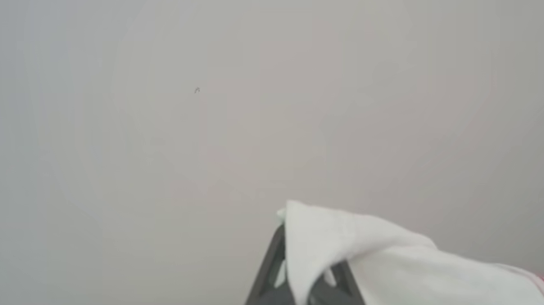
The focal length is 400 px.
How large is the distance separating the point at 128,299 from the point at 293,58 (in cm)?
46.6

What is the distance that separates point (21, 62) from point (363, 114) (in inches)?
15.39

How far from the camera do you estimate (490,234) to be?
0.602 m

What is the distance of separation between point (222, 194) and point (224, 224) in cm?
5.3

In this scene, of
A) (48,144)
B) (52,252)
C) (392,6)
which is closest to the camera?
(392,6)

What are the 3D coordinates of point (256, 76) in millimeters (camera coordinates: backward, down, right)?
(-479, -87, -16)

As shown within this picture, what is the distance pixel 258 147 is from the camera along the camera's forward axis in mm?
523

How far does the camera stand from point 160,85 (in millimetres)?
484

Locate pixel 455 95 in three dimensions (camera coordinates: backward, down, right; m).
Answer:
(-0.492, -0.072, 0.229)

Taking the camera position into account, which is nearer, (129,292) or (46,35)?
(46,35)

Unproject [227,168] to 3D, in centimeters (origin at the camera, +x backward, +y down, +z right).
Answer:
(-53.7, 2.2, -5.7)

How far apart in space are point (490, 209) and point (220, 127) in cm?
41.9

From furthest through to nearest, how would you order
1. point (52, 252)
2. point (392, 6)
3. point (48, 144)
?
point (52, 252) > point (48, 144) > point (392, 6)

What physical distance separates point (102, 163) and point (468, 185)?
0.500m

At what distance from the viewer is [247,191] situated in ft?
1.817

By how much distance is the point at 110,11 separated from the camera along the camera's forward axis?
447 millimetres

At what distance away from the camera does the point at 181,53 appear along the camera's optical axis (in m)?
0.467

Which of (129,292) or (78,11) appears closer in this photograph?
(78,11)

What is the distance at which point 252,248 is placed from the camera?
1.975ft

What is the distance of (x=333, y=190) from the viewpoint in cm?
55.6

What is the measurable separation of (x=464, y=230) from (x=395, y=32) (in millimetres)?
336

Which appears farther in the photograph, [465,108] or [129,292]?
[129,292]

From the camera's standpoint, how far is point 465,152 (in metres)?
0.530
